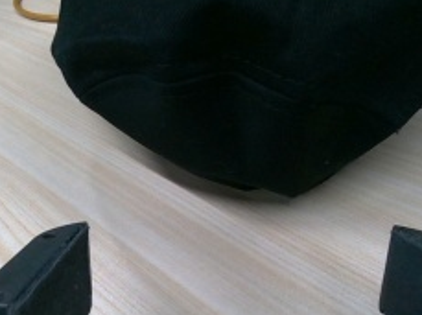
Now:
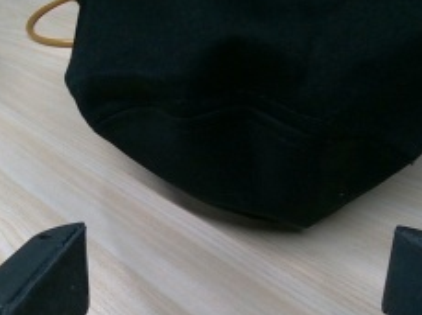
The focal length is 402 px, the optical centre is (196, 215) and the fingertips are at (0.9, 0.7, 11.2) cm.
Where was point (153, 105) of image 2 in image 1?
[139, 72]
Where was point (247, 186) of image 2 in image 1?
[233, 155]
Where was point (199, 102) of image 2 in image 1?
[184, 67]
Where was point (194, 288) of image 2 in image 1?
[181, 257]
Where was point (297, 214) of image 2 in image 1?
[283, 184]
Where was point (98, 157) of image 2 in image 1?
[86, 131]
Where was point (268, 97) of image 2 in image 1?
[252, 62]
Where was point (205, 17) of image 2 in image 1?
out of view
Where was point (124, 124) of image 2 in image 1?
[110, 92]
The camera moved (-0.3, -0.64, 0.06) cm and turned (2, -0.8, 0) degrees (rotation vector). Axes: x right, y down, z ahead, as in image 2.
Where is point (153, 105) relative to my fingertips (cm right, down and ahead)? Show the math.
In image 1: (139, 72)
Lens distortion: small
Without the rotation = (139, 72) rotated by (-2, 0.8, 0) degrees = (145, 88)
Shift in y = 88 - 105 = -17 px
Pixels from centre = 88 - 215 = -127 px
Depth = (focal length * move down - pixels from centre * move ahead) / shift = (402 * (-0.64) - (-127) * 0.06) / (-17) = (-257.28 - (-7.62)) / (-17) = -249.66 / (-17) = 14.7 cm
Right of the camera = (x - centre x) * depth / focal length = (153 - 196) * 14.7 / 402 = -1.6 cm
Down from the camera = (y - centre y) * depth / focal length = (105 - 215) * 14.7 / 402 = -4.0 cm
From the fingertips = (right, down, depth) - fingertips = (-1.6, -4.0, 14.7) - (0.9, 0.7, 11.2) = (-2.5, -4.7, 3.5) cm
If I closed now, would that point be between the fingertips? no
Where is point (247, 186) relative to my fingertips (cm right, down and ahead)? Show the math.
In image 1: (233, 155)
Lens distortion: small
Without the rotation = (233, 155) rotated by (-2, 0.8, 0) degrees = (238, 169)
Shift in y = 169 - 186 = -17 px
Pixels from centre = 169 - 215 = -46 px
Depth = (focal length * move down - pixels from centre * move ahead) / shift = (402 * (-0.64) - (-46) * 0.06) / (-17) = (-257.28 - (-2.76)) / (-17) = -254.52 / (-17) = 15.0 cm
Right of the camera = (x - centre x) * depth / focal length = (247 - 196) * 15.0 / 402 = 1.9 cm
Down from the camera = (y - centre y) * depth / focal length = (186 - 215) * 15.0 / 402 = -1.1 cm
From the fingertips = (right, down, depth) - fingertips = (1.9, -1.1, 15.0) - (0.9, 0.7, 11.2) = (1.0, -1.8, 3.8) cm
If I closed now, would that point be between the fingertips? no
